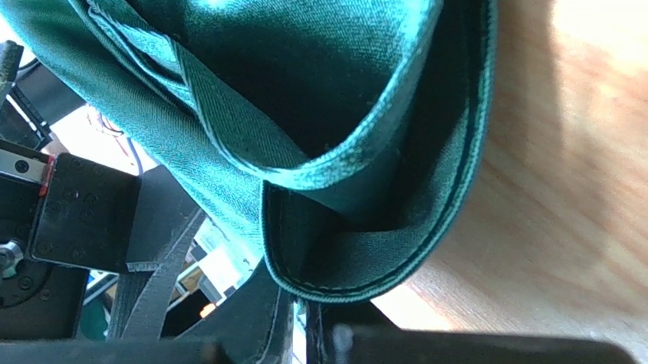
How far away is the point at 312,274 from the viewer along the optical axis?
0.309ft

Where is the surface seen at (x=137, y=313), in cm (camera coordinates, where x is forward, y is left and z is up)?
(21.2, 8.2, -5.8)

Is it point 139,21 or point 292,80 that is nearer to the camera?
point 292,80

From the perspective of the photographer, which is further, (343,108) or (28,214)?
(28,214)

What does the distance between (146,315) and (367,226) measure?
6.12 inches

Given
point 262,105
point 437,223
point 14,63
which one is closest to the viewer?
point 437,223

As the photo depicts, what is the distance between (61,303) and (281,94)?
7.27 inches

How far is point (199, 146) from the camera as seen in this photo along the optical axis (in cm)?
14.4

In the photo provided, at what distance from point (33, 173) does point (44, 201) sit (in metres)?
0.013

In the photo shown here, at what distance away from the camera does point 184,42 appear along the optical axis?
12.9 centimetres

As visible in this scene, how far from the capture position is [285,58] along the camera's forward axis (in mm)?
92

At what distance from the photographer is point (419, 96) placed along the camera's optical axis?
0.071 meters

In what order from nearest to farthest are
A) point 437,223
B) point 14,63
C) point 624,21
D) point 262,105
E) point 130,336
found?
1. point 624,21
2. point 437,223
3. point 262,105
4. point 14,63
5. point 130,336

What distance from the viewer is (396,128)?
0.072 metres

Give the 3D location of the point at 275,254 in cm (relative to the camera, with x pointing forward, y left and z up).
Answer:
(9.3, 0.9, -1.4)

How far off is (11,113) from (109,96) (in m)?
0.402

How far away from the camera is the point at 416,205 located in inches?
3.25

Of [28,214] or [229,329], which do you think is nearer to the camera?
[229,329]

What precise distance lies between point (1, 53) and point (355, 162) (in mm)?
120

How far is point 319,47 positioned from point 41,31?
13.4cm

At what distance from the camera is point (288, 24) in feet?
0.275

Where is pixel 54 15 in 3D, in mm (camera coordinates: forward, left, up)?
(167, 94, 58)

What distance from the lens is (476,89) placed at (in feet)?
0.201
